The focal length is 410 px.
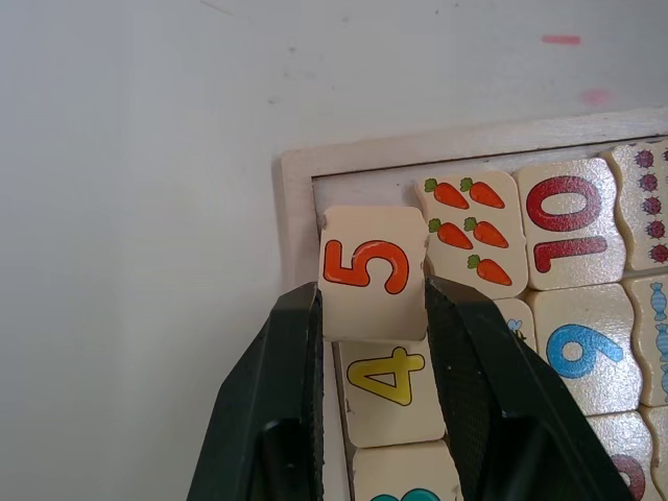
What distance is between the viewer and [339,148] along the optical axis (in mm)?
118

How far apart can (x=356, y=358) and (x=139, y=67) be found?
0.105 meters

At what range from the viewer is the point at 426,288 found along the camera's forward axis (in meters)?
0.097

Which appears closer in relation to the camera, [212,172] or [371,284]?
[371,284]

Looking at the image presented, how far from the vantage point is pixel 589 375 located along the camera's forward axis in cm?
11.2

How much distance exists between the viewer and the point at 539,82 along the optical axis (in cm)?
12.0

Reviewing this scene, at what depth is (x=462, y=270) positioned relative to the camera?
114mm

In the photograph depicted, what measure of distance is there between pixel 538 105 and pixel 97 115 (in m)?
0.129

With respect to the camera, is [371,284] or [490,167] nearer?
[371,284]

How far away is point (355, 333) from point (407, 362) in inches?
0.99

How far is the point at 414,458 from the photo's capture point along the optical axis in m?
0.112

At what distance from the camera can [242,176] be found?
0.118 m

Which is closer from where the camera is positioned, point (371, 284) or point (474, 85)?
point (371, 284)

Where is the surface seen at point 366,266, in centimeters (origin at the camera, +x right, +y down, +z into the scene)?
(0.8, 0.4, 9.9)

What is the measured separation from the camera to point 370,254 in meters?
0.100

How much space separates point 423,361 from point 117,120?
0.111 m

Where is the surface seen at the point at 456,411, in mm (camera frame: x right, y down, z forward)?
(23, 31, 77)

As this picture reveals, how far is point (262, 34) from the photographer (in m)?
0.120

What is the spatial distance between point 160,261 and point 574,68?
134 millimetres

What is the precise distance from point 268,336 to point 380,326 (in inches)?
1.25

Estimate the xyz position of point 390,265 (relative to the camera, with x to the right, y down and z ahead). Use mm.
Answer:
(14, 4, 99)
